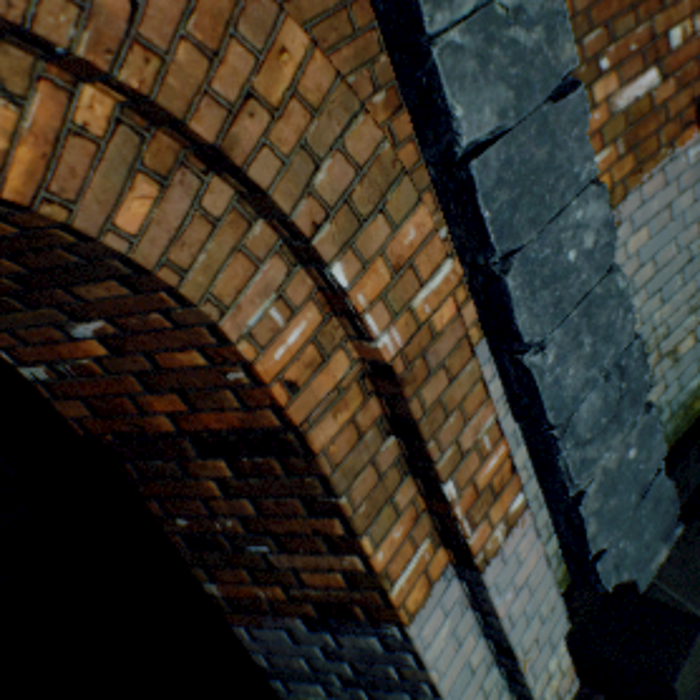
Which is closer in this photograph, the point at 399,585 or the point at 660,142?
the point at 399,585

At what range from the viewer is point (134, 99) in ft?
5.73

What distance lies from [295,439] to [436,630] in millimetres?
1092

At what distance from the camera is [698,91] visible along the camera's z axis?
3508 millimetres

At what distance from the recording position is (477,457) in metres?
2.85

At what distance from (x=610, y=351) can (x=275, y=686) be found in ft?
6.63

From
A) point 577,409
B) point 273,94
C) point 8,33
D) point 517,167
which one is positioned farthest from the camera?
point 577,409

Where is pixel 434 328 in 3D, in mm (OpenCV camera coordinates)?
(276, -70, 2575)

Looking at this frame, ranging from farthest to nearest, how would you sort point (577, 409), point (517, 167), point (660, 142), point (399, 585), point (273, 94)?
point (660, 142) > point (577, 409) > point (399, 585) > point (517, 167) > point (273, 94)

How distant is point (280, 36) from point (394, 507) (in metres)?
1.59

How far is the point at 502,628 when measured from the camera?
3.15 metres

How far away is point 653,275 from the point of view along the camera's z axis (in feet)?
12.1

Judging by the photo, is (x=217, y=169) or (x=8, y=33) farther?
(x=217, y=169)

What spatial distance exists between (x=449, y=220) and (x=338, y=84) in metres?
0.76

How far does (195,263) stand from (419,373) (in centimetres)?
85

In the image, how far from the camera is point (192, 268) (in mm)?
2020

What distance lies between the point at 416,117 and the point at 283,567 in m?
1.64

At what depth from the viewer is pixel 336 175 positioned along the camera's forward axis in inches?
84.3

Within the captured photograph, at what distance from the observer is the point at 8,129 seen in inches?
64.1

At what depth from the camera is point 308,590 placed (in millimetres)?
2995

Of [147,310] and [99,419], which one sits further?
[99,419]

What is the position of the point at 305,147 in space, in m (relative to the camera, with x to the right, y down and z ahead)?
(-0.11, -0.52, 2.05)

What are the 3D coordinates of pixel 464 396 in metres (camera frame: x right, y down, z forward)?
(0.40, 0.16, 2.74)
